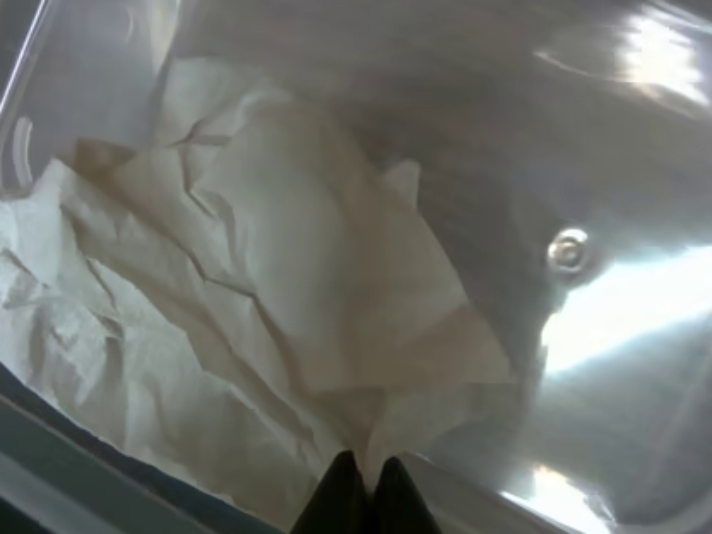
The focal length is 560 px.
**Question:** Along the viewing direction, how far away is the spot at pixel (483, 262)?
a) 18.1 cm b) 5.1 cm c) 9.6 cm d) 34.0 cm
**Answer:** a

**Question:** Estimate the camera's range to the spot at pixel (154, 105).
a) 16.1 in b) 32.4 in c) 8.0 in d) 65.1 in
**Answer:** c

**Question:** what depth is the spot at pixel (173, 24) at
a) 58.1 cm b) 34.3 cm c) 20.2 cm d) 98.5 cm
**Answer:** c

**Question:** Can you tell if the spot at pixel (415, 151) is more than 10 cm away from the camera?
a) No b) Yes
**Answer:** b

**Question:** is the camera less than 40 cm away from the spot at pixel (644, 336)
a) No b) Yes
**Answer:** b

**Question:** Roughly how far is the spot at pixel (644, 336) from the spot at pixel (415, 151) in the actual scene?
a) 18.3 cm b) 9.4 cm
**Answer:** b

